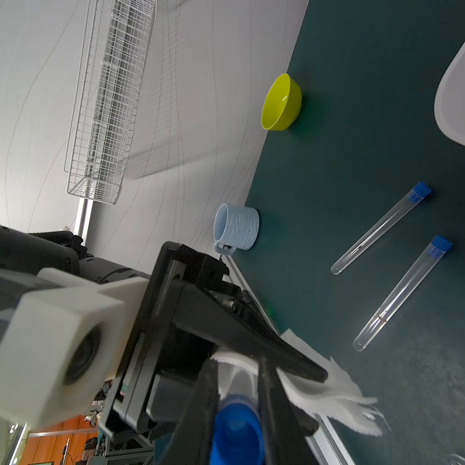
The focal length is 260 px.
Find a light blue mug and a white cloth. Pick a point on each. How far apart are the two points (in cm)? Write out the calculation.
Light blue mug: at (236, 229), depth ≈ 60.4 cm
White cloth: at (333, 390), depth ≈ 11.5 cm
Offset in the image plane ≈ 7.2 cm
Depth offset = 60.4 - 11.5 = 48.9 cm
Straight-line distance = √(offset in the image plane² + depth offset²) = √(7.2² + 48.9²) = 49.4 cm
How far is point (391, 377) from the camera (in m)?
0.28
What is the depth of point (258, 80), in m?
0.66
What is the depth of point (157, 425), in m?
0.13
